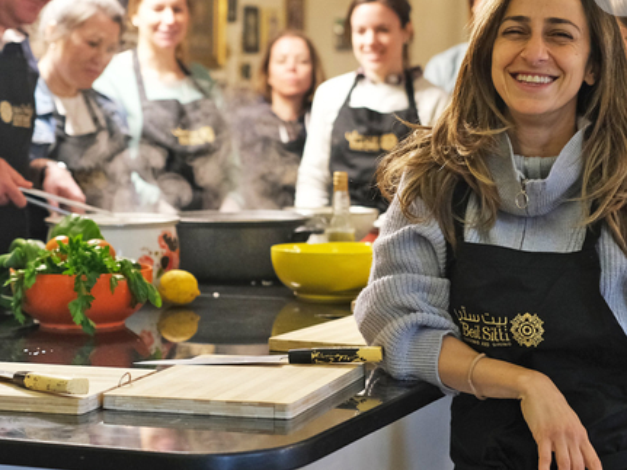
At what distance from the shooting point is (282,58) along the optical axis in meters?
3.24

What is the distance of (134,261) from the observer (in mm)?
1848

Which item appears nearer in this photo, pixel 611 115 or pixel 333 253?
pixel 611 115

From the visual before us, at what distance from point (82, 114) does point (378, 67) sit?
1137 mm

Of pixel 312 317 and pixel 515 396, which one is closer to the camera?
pixel 515 396

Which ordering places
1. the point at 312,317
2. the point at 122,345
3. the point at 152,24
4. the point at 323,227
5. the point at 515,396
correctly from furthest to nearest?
the point at 152,24 > the point at 323,227 > the point at 312,317 > the point at 122,345 > the point at 515,396

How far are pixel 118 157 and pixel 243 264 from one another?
0.74 metres

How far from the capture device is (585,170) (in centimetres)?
119

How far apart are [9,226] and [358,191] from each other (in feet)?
4.03

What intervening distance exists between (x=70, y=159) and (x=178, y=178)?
392 mm

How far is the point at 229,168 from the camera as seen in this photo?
3051 mm

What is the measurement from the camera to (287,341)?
1.44m

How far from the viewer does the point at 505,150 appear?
1.24m

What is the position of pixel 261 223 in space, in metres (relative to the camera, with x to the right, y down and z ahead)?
(-0.11, -0.03, 2.10)

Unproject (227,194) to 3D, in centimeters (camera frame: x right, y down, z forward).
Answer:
(-27, -13, 301)

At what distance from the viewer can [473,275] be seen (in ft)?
3.95

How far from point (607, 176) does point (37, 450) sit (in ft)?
2.40

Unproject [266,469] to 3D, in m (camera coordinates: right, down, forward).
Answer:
(-0.04, 0.23, 0.93)

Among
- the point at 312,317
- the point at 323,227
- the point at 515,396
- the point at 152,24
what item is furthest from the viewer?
the point at 152,24

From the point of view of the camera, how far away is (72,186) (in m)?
2.47

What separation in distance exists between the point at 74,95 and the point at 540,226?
169cm

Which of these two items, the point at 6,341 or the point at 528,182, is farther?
the point at 6,341

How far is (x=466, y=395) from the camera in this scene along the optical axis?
1256mm
